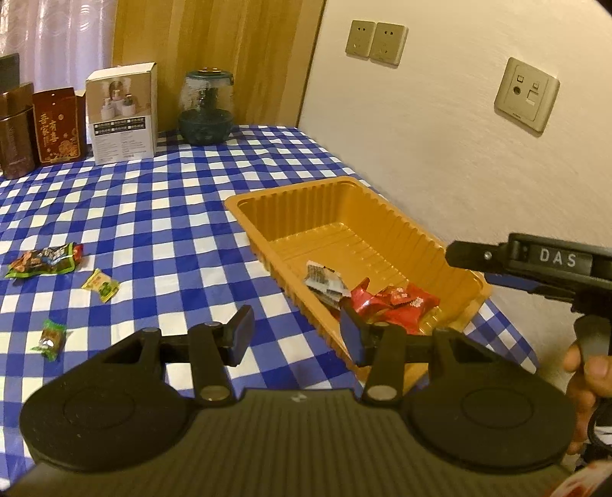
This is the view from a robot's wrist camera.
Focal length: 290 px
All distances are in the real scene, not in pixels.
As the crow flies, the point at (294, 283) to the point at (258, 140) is 19.4 inches.
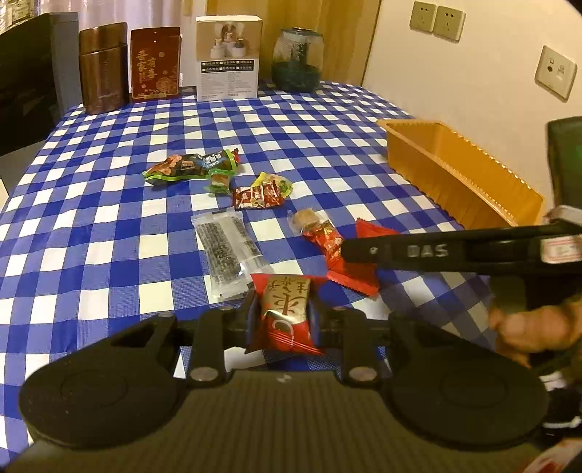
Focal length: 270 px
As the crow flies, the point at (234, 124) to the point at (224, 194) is 7.6 inches.
